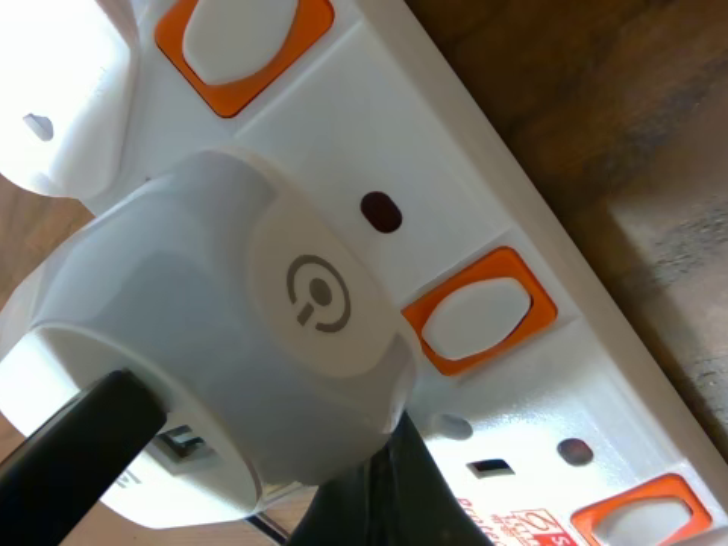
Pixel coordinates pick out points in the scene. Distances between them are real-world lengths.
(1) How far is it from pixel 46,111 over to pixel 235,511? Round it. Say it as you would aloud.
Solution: seven centimetres
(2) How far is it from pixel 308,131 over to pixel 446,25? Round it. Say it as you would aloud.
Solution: three centimetres
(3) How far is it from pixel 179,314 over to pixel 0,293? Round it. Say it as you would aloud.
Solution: eighteen centimetres
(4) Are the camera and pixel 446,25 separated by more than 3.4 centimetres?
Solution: yep
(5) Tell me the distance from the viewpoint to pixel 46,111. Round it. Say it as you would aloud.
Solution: eight centimetres
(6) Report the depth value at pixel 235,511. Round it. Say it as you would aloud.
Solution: six centimetres
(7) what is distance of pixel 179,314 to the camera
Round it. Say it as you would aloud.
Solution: five centimetres
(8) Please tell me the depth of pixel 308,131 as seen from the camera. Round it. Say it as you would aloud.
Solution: seven centimetres
